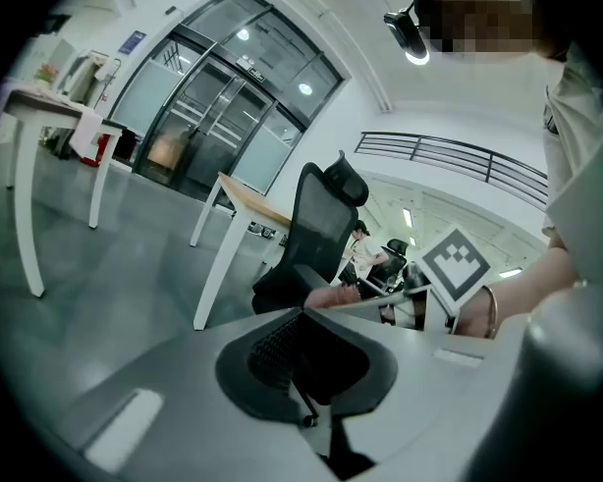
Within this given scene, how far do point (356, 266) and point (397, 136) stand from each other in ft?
10.926

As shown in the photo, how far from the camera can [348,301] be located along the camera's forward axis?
0.184 meters

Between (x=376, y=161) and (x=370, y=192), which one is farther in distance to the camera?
(x=370, y=192)

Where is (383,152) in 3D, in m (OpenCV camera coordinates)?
(1.917, -2.062, 2.908)

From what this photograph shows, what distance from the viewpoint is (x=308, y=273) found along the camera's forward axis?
0.364m

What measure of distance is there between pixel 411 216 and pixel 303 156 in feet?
10.394

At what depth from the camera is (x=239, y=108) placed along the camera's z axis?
2.012 metres

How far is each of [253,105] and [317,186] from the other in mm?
2906

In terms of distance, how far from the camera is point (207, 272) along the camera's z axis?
1098 mm

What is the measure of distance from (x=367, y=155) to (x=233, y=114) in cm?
293.2

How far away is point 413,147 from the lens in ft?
7.770

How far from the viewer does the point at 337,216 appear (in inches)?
28.85

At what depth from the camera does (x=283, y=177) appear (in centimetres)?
294.7

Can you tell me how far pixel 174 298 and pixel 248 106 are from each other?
314.0 centimetres

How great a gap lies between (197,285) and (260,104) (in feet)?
10.329

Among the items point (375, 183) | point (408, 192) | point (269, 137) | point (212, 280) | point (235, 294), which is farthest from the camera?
point (375, 183)

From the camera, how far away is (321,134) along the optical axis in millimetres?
2867

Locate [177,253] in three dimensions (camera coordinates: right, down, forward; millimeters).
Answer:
(-1025, 111, 1026)

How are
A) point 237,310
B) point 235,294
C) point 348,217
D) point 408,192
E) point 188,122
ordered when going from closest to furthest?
point 348,217, point 237,310, point 235,294, point 188,122, point 408,192

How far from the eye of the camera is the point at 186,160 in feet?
6.554

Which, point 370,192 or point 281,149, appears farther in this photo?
point 370,192

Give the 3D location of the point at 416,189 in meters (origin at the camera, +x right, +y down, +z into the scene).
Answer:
(2.228, -0.977, 2.364)

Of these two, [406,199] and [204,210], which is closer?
[204,210]
